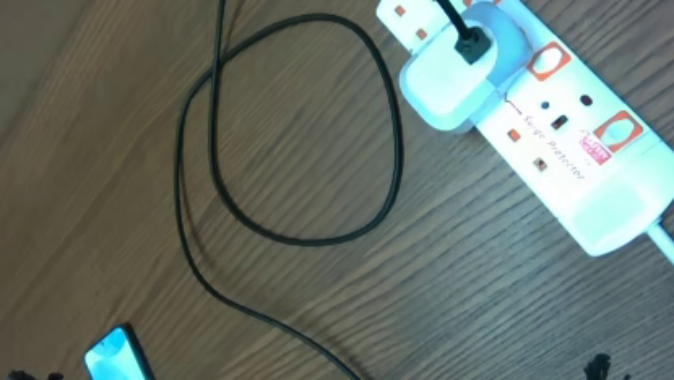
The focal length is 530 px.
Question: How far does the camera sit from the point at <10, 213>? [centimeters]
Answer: The camera is 59cm from the point at <10, 213>.

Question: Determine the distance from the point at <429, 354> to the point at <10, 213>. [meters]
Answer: Approximately 0.51m.

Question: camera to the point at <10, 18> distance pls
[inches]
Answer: Roughly 19in.

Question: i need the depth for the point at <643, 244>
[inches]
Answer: 12in from the camera.

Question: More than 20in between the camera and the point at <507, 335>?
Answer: No

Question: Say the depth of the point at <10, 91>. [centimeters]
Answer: I'd say 56cm.

